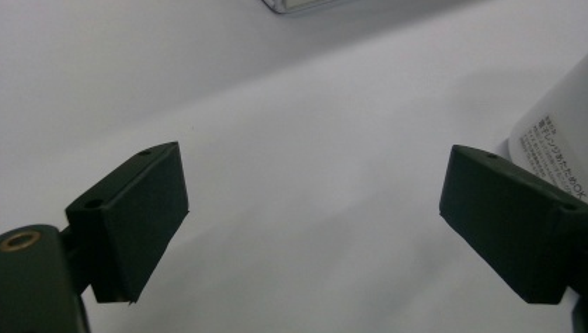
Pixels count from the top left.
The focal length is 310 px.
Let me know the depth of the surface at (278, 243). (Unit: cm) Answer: ~12.2 cm
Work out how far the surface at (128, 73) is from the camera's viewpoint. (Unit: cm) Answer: ~16.3 cm
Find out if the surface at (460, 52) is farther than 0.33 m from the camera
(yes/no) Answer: no
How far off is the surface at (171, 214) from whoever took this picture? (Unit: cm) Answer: ~8.8 cm
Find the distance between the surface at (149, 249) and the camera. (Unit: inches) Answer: ~3.0 in
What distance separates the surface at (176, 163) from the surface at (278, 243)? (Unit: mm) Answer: ~53 mm
